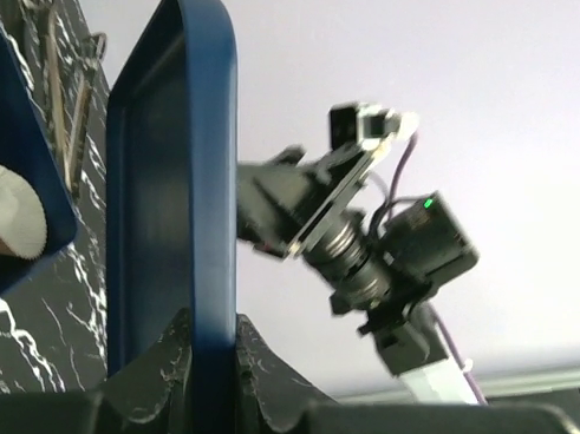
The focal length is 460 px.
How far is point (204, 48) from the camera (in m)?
0.103
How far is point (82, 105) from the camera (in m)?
0.549
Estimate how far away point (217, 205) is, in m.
0.105
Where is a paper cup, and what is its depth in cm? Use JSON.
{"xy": [13, 203], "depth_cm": 39.0}
